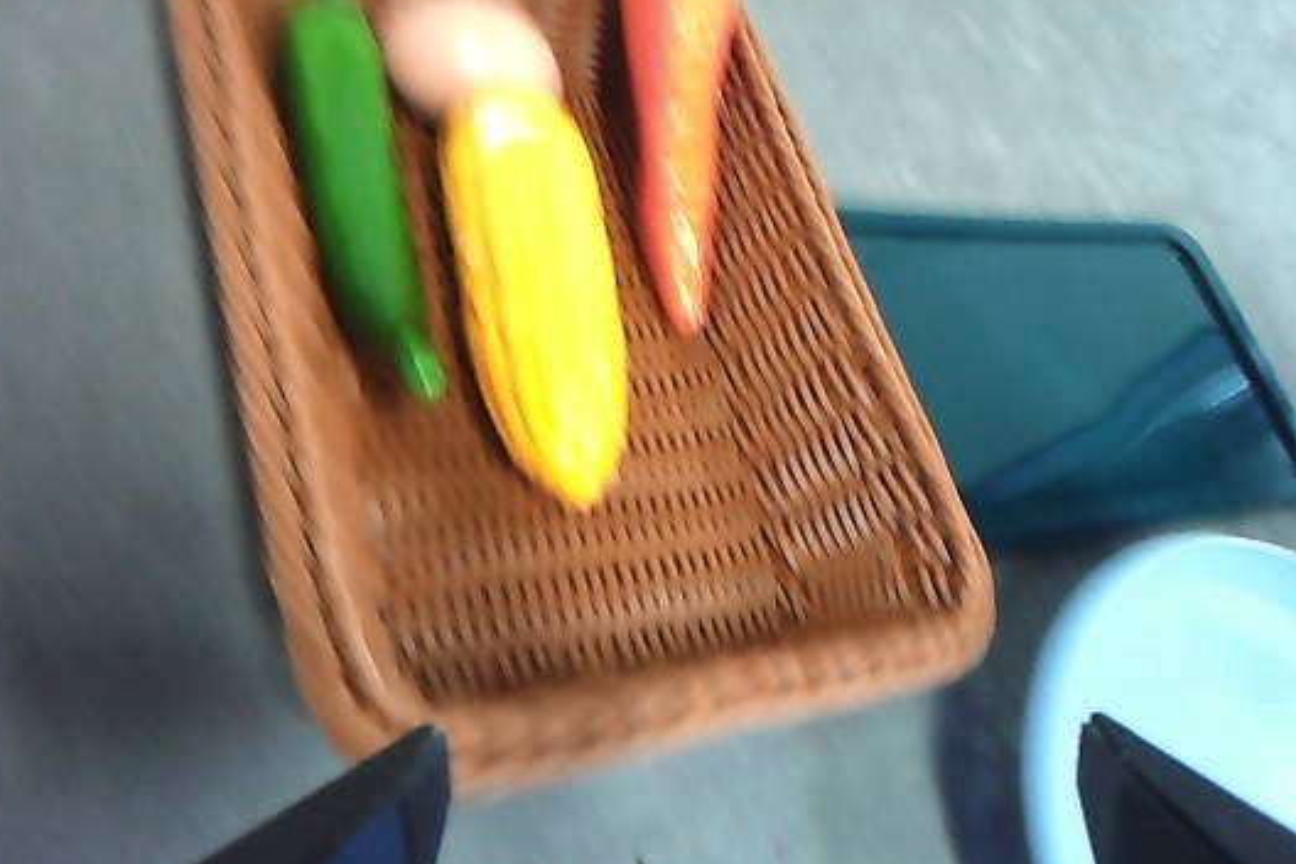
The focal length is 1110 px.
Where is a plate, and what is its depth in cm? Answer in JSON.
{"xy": [1240, 730], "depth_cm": 44.3}
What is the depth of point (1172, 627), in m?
0.46
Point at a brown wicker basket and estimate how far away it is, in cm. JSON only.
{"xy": [703, 605], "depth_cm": 35.1}
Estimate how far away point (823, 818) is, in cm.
34.8
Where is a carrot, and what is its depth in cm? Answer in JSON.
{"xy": [678, 92], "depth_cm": 38.9}
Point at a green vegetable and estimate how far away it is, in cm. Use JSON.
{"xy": [359, 165], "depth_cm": 33.6}
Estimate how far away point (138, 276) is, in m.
0.34
